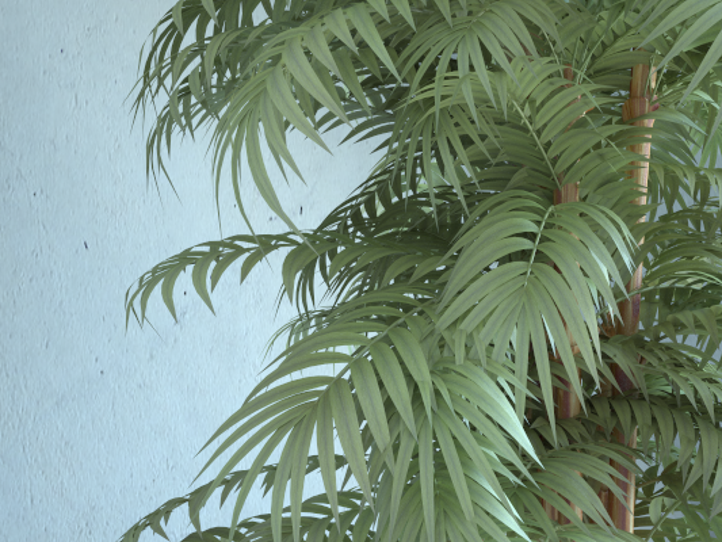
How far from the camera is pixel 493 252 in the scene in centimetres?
100

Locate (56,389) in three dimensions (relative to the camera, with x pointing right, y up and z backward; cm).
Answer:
(-52, -20, -205)

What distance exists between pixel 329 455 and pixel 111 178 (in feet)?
4.42

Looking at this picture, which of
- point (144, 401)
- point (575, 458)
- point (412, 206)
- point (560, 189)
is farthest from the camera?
point (144, 401)

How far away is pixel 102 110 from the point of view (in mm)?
2108

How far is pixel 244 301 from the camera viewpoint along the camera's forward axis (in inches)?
89.6

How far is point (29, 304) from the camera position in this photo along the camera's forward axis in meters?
2.02

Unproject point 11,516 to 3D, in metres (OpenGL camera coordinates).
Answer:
(-0.59, -0.41, -2.00)

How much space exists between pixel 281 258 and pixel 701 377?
125cm

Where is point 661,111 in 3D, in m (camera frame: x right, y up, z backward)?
(0.31, 0.17, -1.26)

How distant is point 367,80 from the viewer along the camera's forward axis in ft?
4.25

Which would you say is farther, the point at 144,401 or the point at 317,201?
the point at 317,201

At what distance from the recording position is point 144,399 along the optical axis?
215cm

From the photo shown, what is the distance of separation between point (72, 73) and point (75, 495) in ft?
2.41

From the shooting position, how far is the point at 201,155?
2226 millimetres

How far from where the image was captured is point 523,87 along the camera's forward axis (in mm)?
1054

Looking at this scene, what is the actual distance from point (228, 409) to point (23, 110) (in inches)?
26.2

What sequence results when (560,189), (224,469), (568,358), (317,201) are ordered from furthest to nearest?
(317,201) → (560,189) → (568,358) → (224,469)

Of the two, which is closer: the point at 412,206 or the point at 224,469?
the point at 224,469

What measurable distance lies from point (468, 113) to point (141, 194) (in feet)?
3.85

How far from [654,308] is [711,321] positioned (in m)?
0.13

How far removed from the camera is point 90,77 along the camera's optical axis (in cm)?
210

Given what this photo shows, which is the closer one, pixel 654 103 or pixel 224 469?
pixel 224 469
